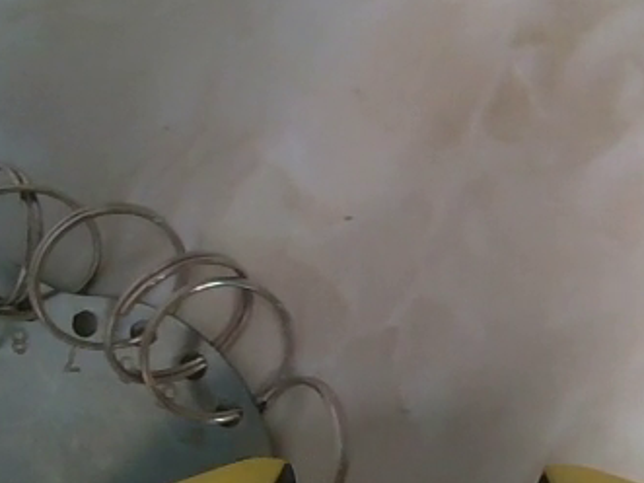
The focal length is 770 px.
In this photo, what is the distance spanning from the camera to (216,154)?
125mm

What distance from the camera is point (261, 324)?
12.1 centimetres

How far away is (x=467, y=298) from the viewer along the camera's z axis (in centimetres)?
11.5

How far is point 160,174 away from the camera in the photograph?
0.126 metres

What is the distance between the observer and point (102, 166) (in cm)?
12.9

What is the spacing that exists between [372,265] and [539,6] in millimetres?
48

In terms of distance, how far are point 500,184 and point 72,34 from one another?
0.075 meters

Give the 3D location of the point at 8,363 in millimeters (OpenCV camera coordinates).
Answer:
(-50, 19, 129)

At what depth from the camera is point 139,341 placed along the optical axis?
12.4 cm

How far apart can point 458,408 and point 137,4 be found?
8.3cm

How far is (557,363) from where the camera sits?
0.365ft

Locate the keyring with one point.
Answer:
(71, 312)

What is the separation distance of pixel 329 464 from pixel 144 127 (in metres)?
0.061

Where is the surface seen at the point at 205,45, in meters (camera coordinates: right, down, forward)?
(-0.019, -0.032, 0.126)

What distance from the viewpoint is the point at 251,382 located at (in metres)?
0.121
